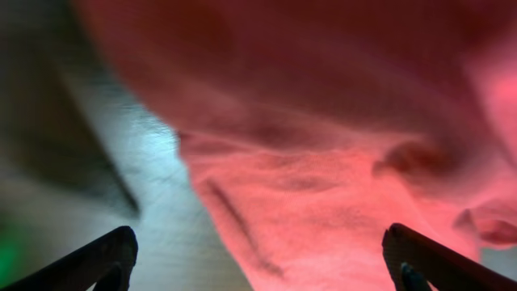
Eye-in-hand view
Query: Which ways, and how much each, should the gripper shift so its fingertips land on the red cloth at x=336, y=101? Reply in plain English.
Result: 0.026 metres to the right, 0.048 metres up and 0.013 metres forward to reach the red cloth at x=336, y=101.
